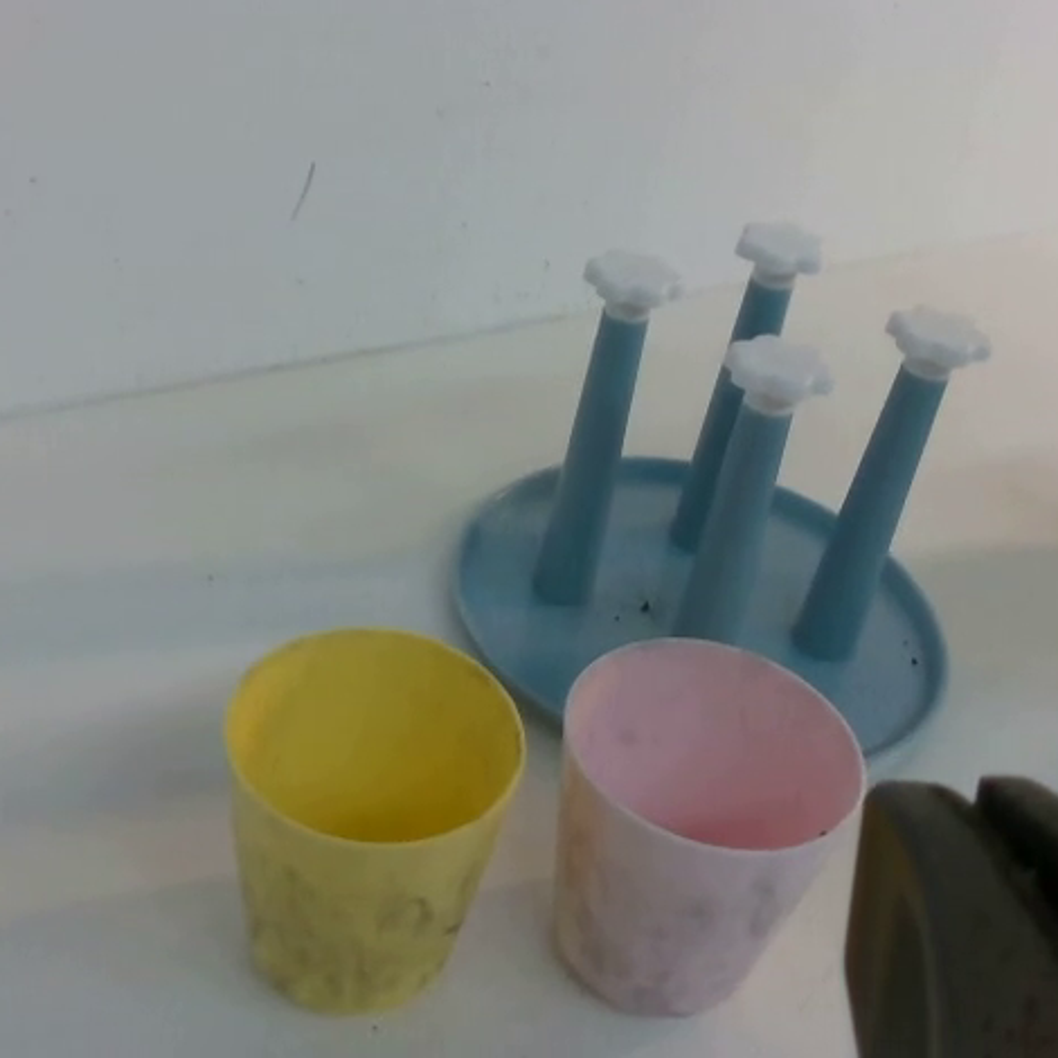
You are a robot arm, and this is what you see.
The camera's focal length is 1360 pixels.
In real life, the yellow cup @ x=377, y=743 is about 9.9 centimeters long.
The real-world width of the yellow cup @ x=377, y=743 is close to 6.6 centimeters.
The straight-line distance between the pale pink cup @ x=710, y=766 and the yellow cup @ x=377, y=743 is 9.4 centimeters.
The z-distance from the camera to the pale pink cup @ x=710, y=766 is 38.5 centimeters.
